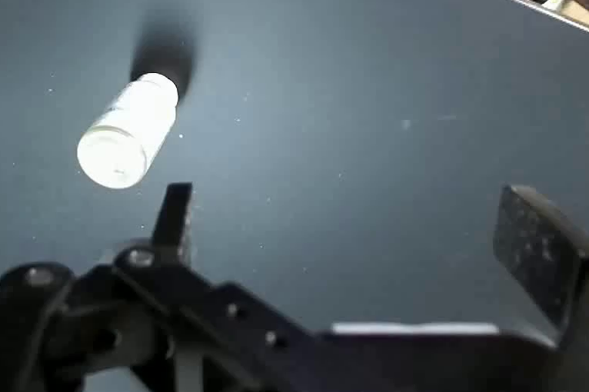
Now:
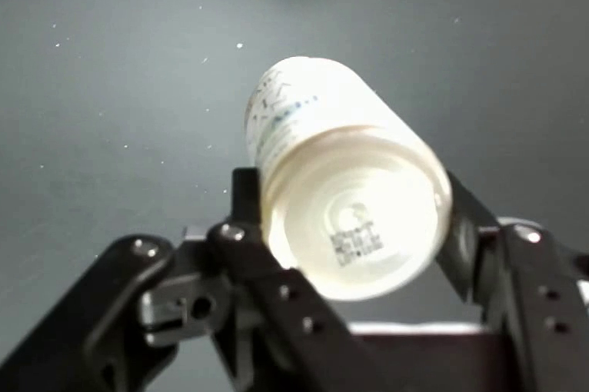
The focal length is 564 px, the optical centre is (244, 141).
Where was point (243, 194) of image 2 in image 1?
on the gripper
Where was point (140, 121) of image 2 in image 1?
hidden
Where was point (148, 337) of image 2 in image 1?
on the gripper
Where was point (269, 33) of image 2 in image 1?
[203, 135]
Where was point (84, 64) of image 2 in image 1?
[63, 109]
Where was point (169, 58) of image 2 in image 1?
hidden
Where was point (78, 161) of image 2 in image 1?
[38, 169]
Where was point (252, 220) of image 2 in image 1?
on the gripper
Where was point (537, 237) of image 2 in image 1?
on the gripper
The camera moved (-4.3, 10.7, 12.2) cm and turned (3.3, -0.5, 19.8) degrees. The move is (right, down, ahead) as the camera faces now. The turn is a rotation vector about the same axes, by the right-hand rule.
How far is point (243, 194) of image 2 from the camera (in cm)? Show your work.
Same point in image 1: it moves with the camera, so can't triangulate
Estimated depth ≈ 14.7 cm
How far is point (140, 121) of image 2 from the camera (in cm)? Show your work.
Same point in image 1: hidden, so can't triangulate
Estimated depth ≈ 40.0 cm
